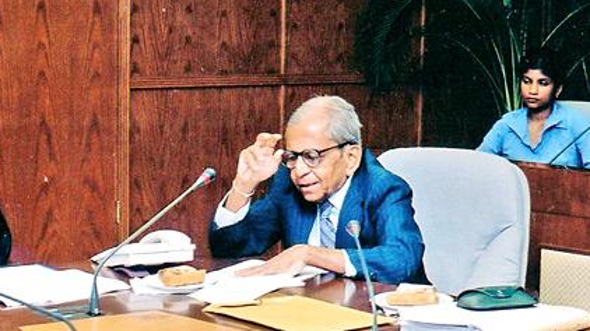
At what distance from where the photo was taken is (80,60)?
5.22 metres

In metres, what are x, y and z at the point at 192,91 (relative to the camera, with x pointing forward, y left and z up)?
(5.62, 0.42, 0.30)

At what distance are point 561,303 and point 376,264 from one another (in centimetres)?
145

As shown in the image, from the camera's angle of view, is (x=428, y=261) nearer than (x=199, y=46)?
Yes

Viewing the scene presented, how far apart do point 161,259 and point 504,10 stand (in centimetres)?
325

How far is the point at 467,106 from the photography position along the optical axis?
21.4 ft

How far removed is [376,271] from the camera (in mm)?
3394

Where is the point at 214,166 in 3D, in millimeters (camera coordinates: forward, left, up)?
(5716, 334, -6)

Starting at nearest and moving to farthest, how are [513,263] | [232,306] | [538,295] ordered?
[232,306] → [513,263] → [538,295]

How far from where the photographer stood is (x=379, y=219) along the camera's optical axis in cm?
355

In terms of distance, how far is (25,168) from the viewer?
5.10 meters

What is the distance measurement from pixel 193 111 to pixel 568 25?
1805 mm

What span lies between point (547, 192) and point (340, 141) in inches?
53.1

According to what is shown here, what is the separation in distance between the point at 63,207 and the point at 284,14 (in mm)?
1361

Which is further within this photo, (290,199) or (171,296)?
(290,199)

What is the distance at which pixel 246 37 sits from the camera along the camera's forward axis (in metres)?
5.79

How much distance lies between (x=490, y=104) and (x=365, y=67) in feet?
2.17

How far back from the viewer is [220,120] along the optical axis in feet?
18.8

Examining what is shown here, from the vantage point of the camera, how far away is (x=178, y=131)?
5.59 metres

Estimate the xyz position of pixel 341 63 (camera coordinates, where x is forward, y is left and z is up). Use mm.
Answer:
(6153, -210, 458)

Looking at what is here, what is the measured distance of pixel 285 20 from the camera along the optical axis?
5.94 meters

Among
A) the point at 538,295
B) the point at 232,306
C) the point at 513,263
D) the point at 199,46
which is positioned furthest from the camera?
the point at 199,46

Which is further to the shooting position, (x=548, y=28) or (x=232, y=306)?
(x=548, y=28)
